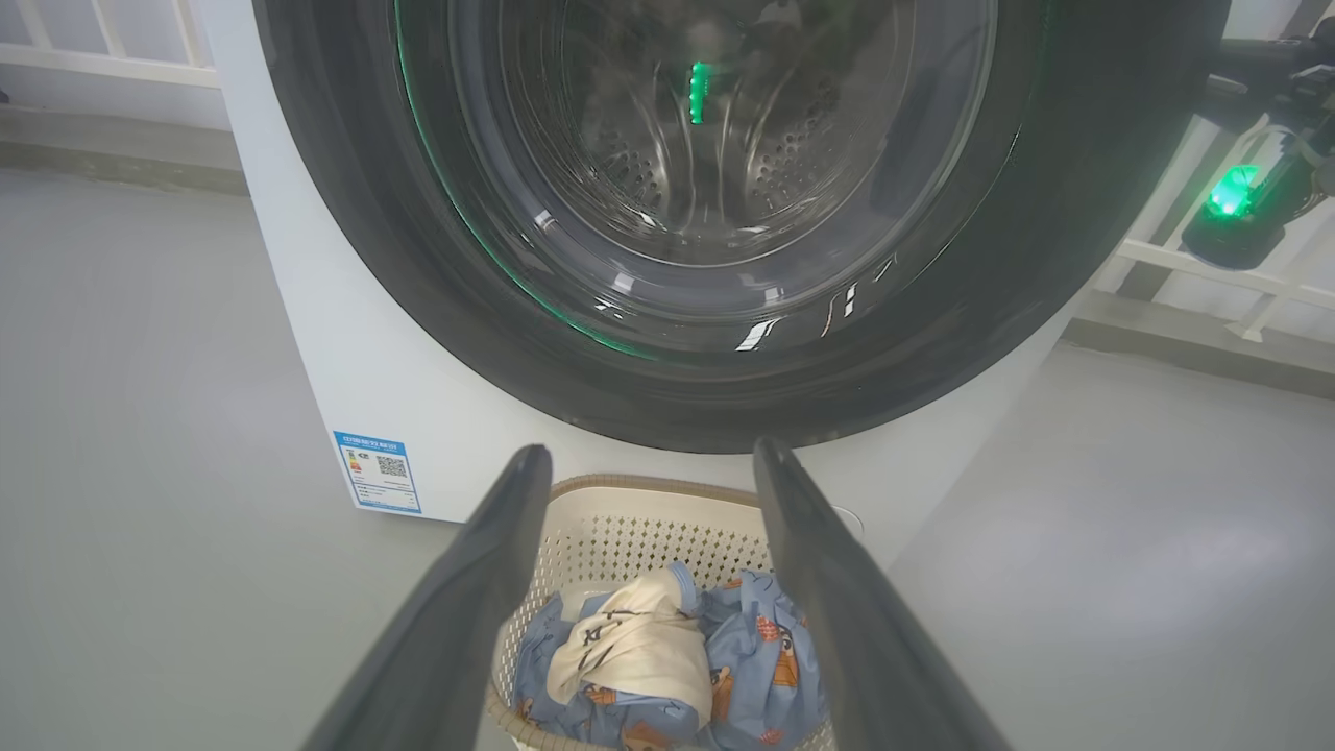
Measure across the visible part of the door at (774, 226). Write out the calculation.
Real span ≈ 44.7 cm
Edges: (340, 226), (1126, 226)
Span in pixels = 1126 - 340 = 786 px
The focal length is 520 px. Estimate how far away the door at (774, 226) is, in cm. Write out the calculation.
Distance from the camera = focal length × real span / span in pixels = 520 × 44.7 / 786 = 29.6 cm
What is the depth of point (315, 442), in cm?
61.2
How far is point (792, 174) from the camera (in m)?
0.345
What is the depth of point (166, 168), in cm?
103.0
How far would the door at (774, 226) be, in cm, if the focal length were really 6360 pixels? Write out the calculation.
Distance from the camera = focal length × real span / span in pixels = 6360 × 44.7 / 786 = 361.7 cm
